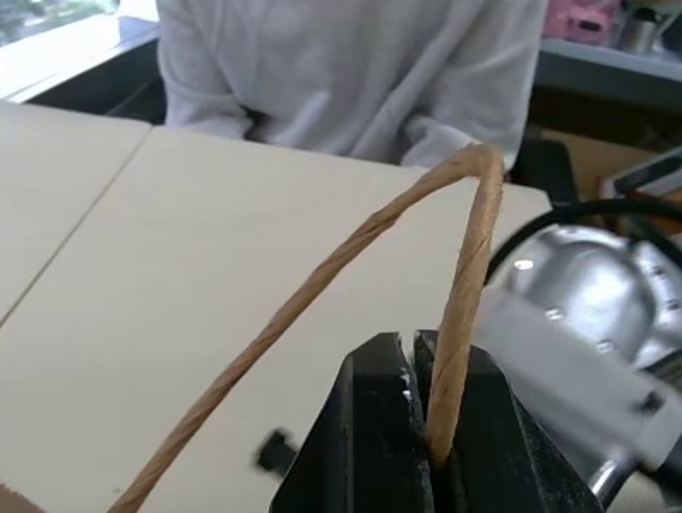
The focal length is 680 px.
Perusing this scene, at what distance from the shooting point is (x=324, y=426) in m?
0.071

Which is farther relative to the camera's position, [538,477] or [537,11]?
[537,11]

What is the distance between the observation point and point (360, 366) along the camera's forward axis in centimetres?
7.8

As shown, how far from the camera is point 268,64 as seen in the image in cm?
84.5

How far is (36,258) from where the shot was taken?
0.436 m

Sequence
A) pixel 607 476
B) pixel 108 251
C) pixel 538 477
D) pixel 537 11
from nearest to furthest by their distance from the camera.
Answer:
1. pixel 538 477
2. pixel 607 476
3. pixel 108 251
4. pixel 537 11

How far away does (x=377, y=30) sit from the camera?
0.783 meters

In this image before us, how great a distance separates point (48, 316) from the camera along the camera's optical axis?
1.282 ft

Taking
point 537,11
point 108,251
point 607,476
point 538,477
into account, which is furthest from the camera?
point 537,11

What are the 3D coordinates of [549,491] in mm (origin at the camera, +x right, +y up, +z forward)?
(20, -23, 63)

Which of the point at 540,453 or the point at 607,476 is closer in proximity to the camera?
the point at 540,453

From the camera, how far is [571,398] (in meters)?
0.161

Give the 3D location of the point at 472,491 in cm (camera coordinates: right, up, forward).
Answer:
(1.2, -2.1, 6.0)

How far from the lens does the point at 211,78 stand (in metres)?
0.866

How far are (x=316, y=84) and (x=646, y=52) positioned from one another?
0.915 meters

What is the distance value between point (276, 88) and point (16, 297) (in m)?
0.534

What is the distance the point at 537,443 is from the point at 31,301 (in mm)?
391

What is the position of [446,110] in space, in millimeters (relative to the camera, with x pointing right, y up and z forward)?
(122, 168, 805)

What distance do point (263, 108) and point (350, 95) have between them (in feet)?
0.425

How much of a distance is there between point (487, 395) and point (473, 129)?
76.7 cm

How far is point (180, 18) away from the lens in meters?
0.835

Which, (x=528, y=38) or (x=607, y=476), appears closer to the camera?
(x=607, y=476)

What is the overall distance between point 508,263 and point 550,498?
0.184m
